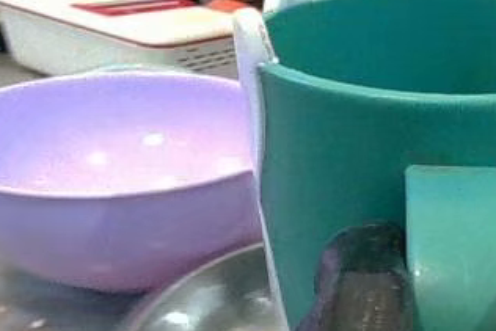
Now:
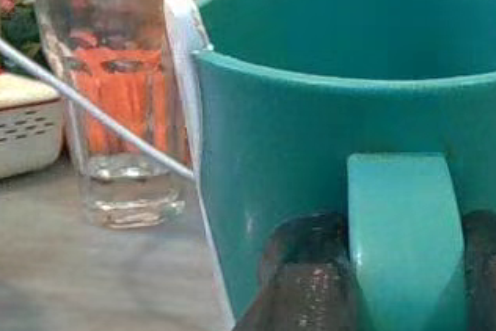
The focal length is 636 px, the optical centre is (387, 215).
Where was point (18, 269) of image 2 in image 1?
hidden
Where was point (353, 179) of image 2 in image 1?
moved
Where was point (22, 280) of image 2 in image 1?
hidden
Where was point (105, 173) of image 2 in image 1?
hidden
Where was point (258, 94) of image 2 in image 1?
on the gripper
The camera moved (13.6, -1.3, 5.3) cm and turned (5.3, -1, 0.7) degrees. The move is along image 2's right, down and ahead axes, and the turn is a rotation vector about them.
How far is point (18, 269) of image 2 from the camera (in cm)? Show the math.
Match in image 1: hidden, so can't triangulate
Depth by eye ≈ 32.2 cm
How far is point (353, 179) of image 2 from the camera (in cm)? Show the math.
Match in image 1: it moved, so can't triangulate
Depth by eye ≈ 9.0 cm
